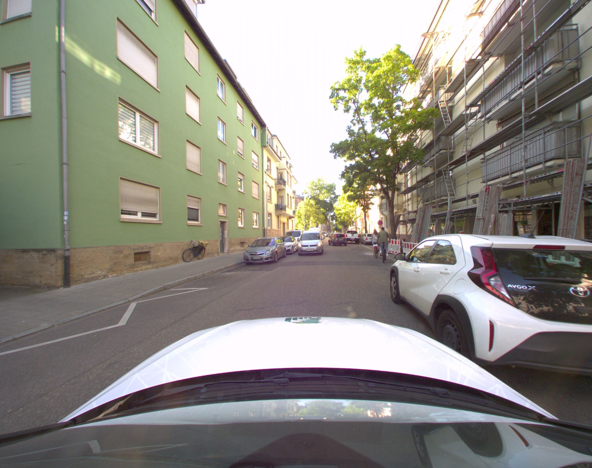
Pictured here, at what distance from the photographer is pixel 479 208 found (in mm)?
7803

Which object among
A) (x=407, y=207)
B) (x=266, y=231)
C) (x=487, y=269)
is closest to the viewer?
(x=487, y=269)

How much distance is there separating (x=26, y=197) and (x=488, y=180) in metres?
16.6

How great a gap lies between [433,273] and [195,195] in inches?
498

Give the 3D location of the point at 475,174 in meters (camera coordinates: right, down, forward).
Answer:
(8.99, -2.94, 11.35)

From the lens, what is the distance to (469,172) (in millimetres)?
10024

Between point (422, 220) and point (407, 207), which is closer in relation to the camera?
point (422, 220)

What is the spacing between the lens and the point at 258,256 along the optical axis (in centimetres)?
1153

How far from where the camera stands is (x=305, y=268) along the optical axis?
31.6 feet

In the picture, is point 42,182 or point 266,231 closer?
point 42,182

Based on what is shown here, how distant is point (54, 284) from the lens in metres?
6.38

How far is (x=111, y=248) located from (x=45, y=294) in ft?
7.29

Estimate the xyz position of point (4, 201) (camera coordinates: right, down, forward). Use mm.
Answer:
(-8970, -930, 6719)

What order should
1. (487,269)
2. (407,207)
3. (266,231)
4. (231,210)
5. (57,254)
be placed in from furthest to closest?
(266,231) → (407,207) → (231,210) → (57,254) → (487,269)

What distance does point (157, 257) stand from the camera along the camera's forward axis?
981cm

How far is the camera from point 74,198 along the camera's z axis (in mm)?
6744

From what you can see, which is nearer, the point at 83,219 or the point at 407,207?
the point at 83,219

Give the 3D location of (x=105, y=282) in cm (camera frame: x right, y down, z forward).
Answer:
(-626, 159, 714)

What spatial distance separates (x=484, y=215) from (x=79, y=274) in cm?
1324

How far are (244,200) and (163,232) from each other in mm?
9744

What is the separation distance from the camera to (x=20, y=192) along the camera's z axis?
6645 millimetres

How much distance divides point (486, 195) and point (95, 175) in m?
13.2

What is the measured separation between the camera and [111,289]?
21.3 feet
